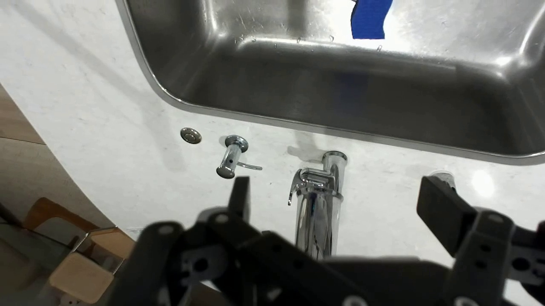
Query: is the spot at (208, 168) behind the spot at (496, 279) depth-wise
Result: yes
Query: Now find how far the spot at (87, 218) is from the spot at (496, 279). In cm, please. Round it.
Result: 421 centimetres
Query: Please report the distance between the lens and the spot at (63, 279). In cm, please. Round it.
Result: 270 centimetres
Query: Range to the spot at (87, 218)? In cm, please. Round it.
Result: 359 centimetres
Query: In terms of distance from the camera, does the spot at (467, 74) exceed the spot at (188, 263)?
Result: yes
